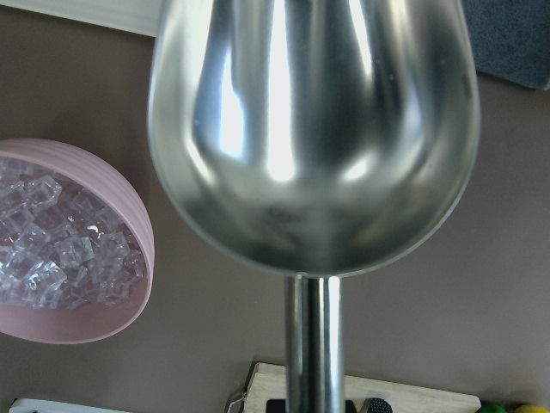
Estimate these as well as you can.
Which has the larger depth value, the scoop @ (314, 125) or the ice @ (43, 189)? Reply in plain English.
The ice sits farther back.
check: width of the ice @ (43, 189) < 3 inches? True or false?
True
If you stretched a string from the scoop @ (314, 125) straight to the ice @ (43, 189), how long would it be (inches)? No need to be exact. Reply in plain English.
Somewhere around 12 inches.
